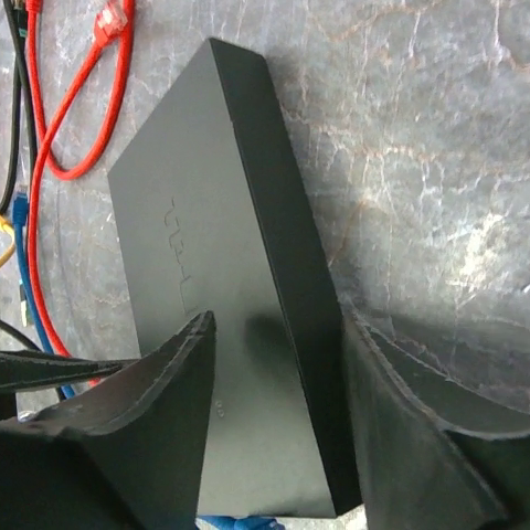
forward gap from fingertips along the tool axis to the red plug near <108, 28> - 7 inches
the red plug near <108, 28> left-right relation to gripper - left
